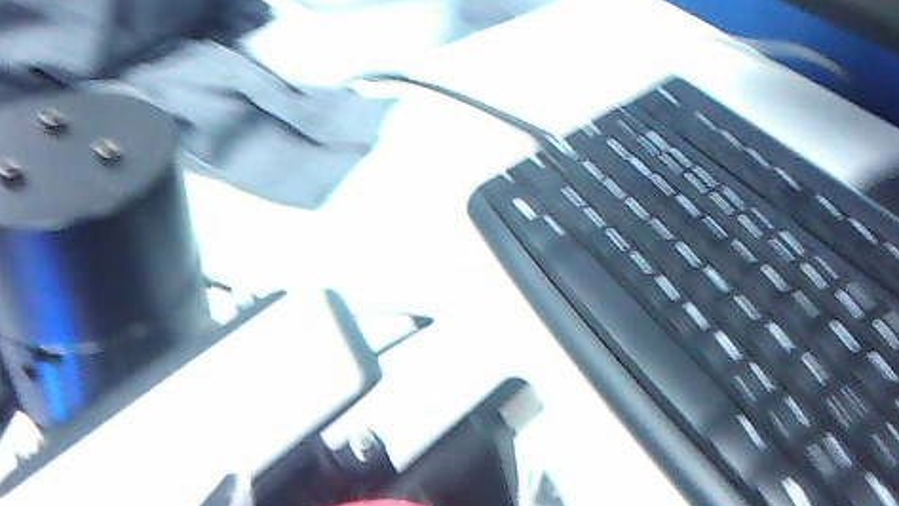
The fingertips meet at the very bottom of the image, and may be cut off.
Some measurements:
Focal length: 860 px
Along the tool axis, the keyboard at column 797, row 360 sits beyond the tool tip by 19 cm.
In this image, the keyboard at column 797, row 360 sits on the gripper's right.
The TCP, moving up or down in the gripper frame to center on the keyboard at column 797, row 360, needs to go 17 cm down.
